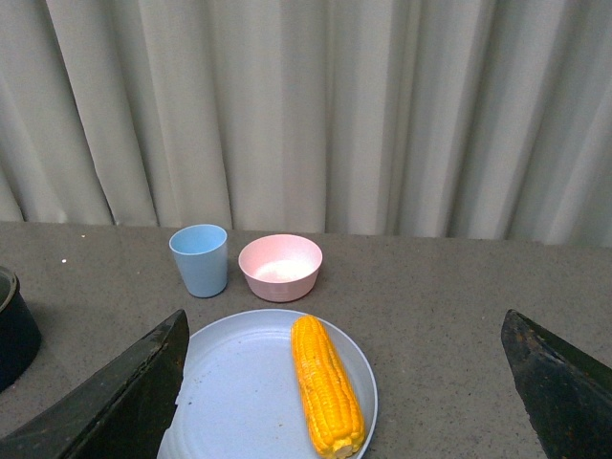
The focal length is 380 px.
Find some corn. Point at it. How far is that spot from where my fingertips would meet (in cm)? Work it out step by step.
Where the fingertips would meet: at (336, 319), depth ≈ 10.0 cm
Corn: at (332, 411), depth ≈ 33.3 cm
Ahead = object depth − fingertip depth = 33.3 − 10.0 = 23.3 cm
Right of the fingertips ≈ 1.5 cm
Down from the fingertips ≈ 13.4 cm
Total distance = √(ahead² + right² + down²) = √(23.3² + 1.5² + 13.4²) = 26.9 cm
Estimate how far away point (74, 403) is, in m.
0.066
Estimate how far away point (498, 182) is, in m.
0.626
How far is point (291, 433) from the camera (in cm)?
36.1
